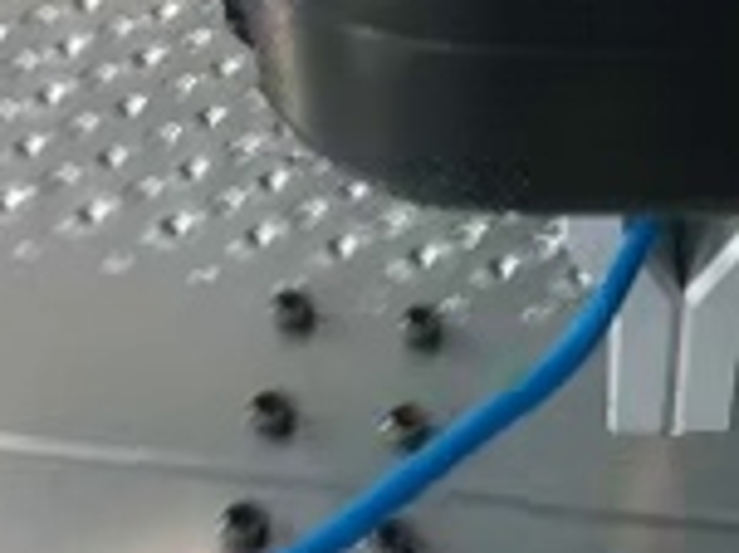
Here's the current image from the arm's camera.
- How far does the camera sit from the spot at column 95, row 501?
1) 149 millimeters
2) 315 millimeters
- 2
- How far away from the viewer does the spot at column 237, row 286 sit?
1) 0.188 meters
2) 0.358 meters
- 2
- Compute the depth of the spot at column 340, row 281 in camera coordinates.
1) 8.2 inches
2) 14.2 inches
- 2
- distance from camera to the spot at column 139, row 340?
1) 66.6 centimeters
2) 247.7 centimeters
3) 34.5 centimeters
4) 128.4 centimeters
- 3
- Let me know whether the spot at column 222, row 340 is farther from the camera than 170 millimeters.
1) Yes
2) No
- 1
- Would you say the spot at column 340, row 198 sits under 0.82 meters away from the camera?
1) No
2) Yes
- 2
